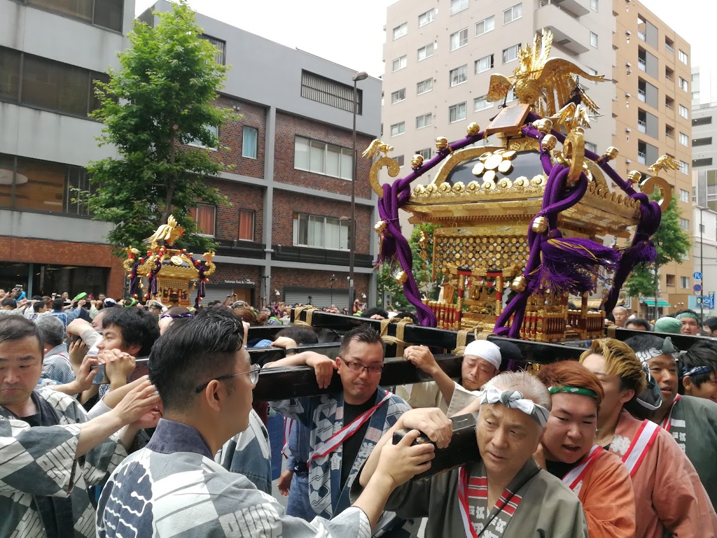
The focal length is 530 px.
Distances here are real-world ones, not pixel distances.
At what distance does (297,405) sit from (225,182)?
19.3 m

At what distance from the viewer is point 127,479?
1.37 m

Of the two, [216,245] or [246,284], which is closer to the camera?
[216,245]

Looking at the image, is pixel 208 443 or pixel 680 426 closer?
pixel 208 443

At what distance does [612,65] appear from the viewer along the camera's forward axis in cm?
3045

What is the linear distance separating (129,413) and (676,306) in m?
40.9

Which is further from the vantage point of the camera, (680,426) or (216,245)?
(216,245)

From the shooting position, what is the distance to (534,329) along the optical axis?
12.3 feet

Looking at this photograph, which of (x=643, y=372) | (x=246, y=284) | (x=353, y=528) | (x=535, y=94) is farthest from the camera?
(x=246, y=284)

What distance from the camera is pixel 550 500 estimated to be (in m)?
1.59

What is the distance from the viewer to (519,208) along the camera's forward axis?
147 inches

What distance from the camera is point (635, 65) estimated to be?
3294 cm

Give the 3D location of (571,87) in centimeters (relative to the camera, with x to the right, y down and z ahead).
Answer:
(196, -167, 488)

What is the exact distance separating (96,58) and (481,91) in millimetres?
19229

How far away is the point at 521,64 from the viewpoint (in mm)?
4695

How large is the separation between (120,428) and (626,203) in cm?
396

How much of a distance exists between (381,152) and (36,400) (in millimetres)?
3469

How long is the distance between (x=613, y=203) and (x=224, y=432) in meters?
3.56

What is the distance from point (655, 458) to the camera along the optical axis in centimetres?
209

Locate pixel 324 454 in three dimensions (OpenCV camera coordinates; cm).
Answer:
(-17, 91, 259)

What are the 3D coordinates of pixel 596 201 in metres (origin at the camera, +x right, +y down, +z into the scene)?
(1.72, -0.49, 3.81)

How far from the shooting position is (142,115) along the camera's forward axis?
531 inches

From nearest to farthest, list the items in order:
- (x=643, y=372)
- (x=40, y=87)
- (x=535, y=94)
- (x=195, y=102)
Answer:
(x=643, y=372), (x=535, y=94), (x=195, y=102), (x=40, y=87)
